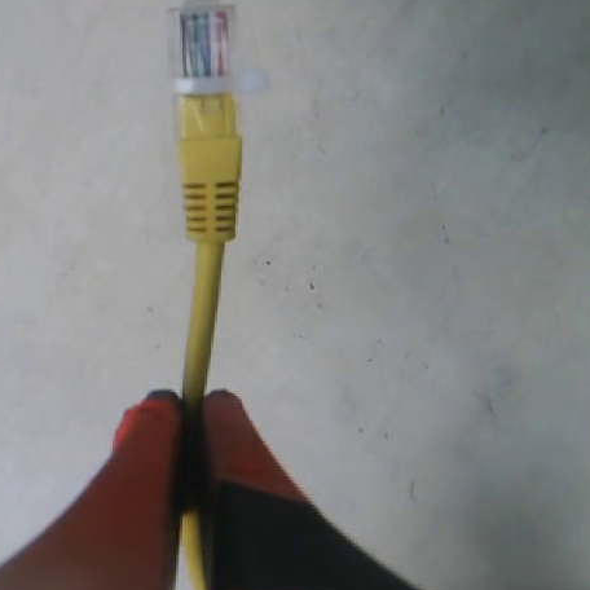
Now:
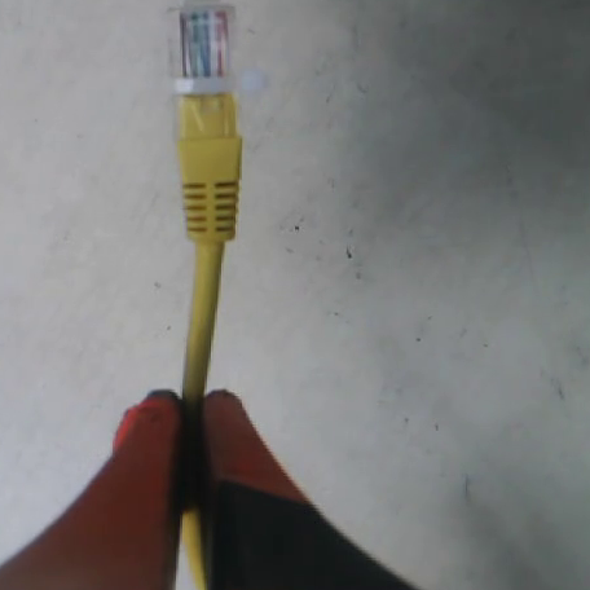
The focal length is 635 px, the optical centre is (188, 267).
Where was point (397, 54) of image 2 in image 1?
[351, 121]
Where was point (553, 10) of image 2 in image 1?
[478, 88]
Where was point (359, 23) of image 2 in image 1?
[320, 95]
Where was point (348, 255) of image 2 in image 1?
[311, 287]
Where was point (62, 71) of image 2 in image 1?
[74, 129]
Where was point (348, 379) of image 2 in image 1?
[311, 394]
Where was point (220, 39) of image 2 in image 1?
moved
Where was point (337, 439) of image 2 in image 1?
[301, 446]
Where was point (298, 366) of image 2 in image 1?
[268, 382]
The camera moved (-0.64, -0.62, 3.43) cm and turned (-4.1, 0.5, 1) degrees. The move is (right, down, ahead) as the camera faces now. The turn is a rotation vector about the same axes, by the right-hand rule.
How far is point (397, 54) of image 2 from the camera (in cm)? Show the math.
Same point in image 1: (351, 121)
Lens distortion: small
Without the rotation = (351, 121) rotated by (4.1, -0.5, -1) degrees = (345, 70)
Shift in x = 345 - 397 = -52 px
Pixels from centre = 345 - 188 = 157 px
Depth = (focal length * move right - pixels from centre * move ahead) / shift = (635 * (-0.64) - 157 * 3.43) / (-52) = (-406.4 - 538.51) / (-52) = -944.91 / (-52) = 18.2 cm
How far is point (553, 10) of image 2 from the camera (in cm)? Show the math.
Same point in image 1: (478, 88)
Lens distortion: small
Without the rotation = (478, 88) rotated by (4.1, -0.5, -1) degrees = (474, 34)
Shift in x = 474 - 553 = -79 px
Pixels from centre = 474 - 188 = 286 px
Depth = (focal length * move right - pixels from centre * move ahead) / shift = (635 * (-0.64) - 286 * 3.43) / (-79) = (-406.4 - 980.98) / (-79) = -1387.38 / (-79) = 17.6 cm
